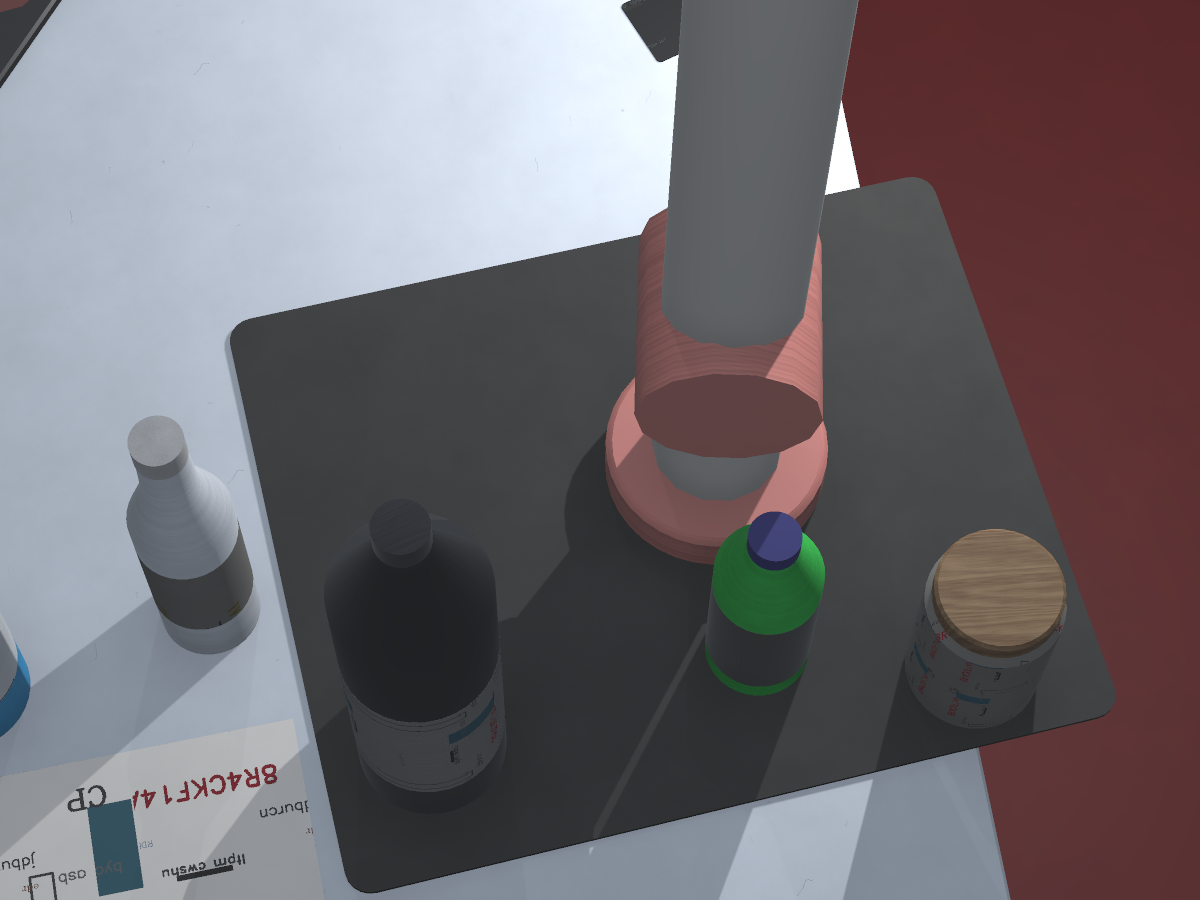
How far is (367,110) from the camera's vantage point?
1743 millimetres

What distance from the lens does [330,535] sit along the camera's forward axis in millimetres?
1604

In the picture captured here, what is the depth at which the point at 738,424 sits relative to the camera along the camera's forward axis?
1.45 meters

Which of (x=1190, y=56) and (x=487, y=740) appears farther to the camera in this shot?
(x=1190, y=56)

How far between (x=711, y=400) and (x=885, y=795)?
0.915ft

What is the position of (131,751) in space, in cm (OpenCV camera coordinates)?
(-27.7, 17.8, 154.4)

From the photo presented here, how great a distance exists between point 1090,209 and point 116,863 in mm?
1319

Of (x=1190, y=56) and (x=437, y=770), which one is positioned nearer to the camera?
(x=437, y=770)

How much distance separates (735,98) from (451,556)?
0.907ft

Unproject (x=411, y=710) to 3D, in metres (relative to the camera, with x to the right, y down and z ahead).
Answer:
(-0.099, 0.137, 1.370)

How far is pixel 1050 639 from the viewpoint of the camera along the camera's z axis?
4.796 ft

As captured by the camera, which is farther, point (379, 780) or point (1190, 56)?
point (1190, 56)

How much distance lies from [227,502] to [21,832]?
0.24 metres

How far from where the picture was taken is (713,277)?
52.76 inches

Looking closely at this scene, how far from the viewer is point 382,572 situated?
1.28 metres

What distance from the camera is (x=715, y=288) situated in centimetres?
135.0

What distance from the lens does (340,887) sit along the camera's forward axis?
1509 mm
